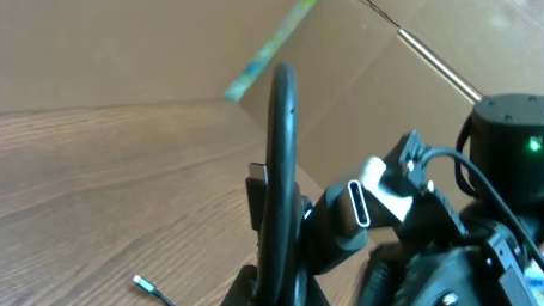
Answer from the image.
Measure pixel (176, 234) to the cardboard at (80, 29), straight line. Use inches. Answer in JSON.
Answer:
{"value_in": 12.8}
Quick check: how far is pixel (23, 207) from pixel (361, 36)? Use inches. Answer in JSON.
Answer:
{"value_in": 31.5}
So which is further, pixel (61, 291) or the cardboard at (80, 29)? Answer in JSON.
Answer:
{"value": "cardboard at (80, 29)"}
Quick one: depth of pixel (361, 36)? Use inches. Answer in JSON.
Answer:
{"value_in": 37.8}
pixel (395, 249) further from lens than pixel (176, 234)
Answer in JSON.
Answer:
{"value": false}
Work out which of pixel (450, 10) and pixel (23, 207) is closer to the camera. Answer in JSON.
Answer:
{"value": "pixel (23, 207)"}
